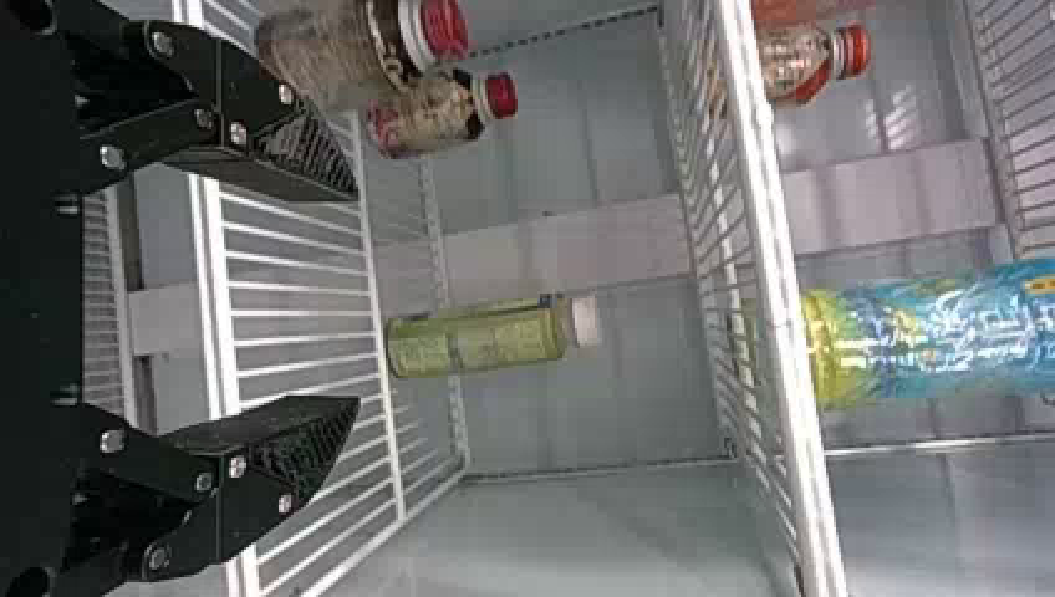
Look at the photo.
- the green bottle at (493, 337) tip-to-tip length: 17.0cm
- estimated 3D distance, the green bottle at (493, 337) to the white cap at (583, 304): 7.5cm
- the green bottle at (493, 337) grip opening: 5.2cm
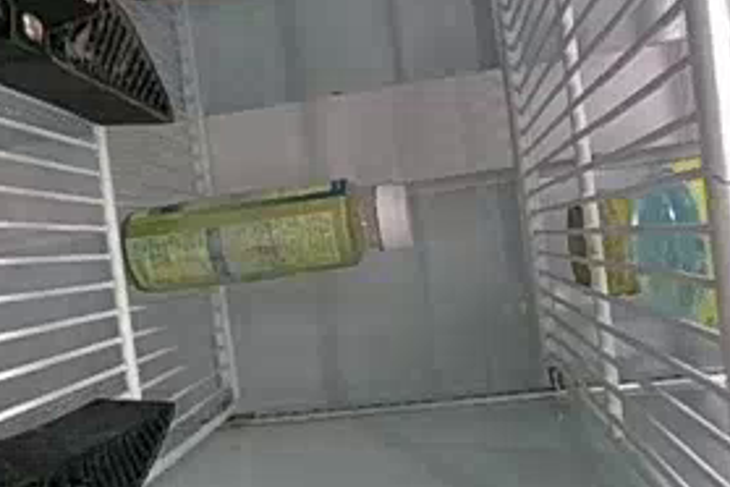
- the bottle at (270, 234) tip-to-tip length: 17.7cm
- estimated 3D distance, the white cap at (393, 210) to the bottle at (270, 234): 7.4cm
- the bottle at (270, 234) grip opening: 5.3cm
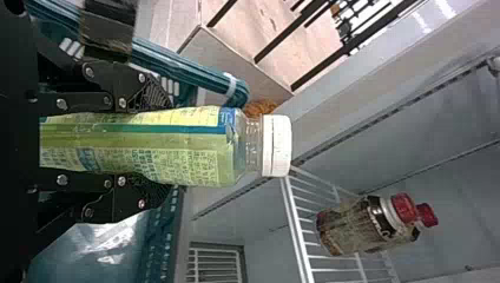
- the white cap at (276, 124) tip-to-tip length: 3.9cm
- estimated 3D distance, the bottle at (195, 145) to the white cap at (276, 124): 5.2cm
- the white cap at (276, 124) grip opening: 1.7cm
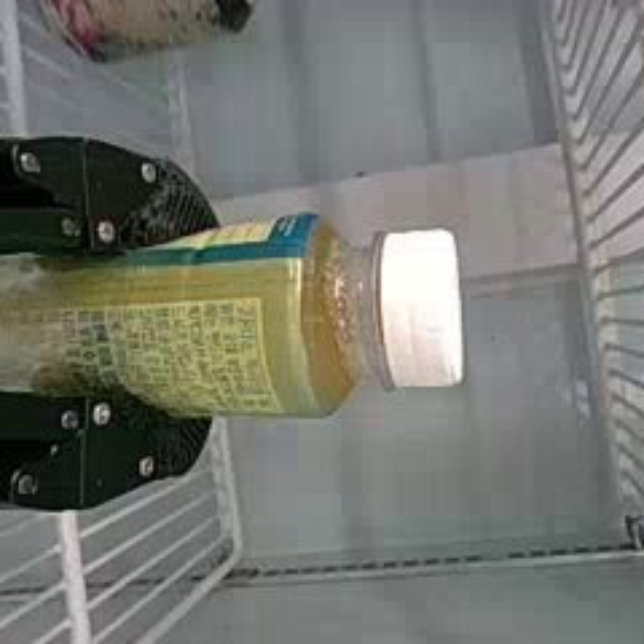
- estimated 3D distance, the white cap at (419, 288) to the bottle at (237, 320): 4.4cm
